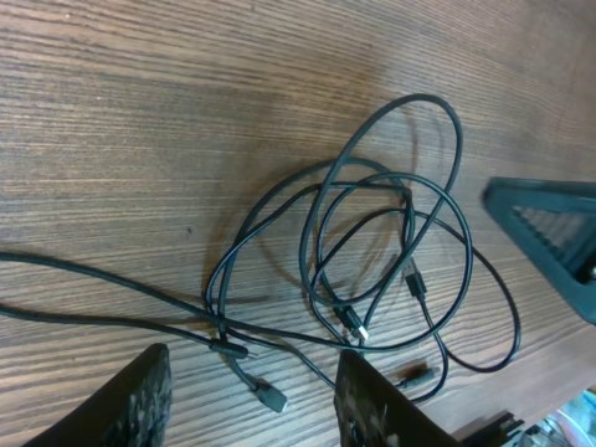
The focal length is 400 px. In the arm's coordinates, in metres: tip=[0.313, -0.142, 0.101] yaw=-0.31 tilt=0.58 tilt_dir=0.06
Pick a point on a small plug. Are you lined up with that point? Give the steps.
Small plug: pixel (265, 396)
Where the gripper would land: (129, 240)
Gap right in the picture ≈ 0.079 m
Gap up in the picture ≈ -0.120 m
Picture right, in the arm's axes = (cos(yaw), sin(yaw)) = (cos(-0.31), sin(-0.31)) = (0.952, -0.305)
Picture up, in the arm's axes = (-sin(yaw), cos(yaw)) = (0.305, 0.952)
Move = gap right * picture right + gap up * picture up = 0.079 * (0.952, -0.305) + (-0.120) * (0.305, 0.952) = (0.039, -0.138) m
New position = tip + move = (0.313, -0.142) + (0.039, -0.138) = (0.352, -0.280) m
Length of the move = sqrt(0.039^2 + (-0.138)^2) = 0.143 m
Lined up (within 0.02 m)? 0.143 >= 0.02, so no
